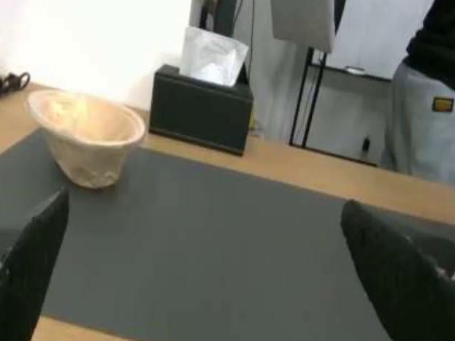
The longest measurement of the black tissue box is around 19.7 centimeters.
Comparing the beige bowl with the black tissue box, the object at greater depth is the black tissue box.
